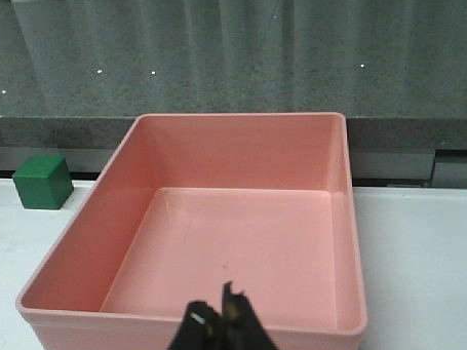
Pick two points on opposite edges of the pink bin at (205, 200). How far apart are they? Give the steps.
Real size ~ 23.8 cm
Edges: (43, 261), (359, 261)
Size in the image = 359 - 43 = 316 px
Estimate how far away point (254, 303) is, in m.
0.47
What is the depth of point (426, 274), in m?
0.49
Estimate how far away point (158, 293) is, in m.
0.49
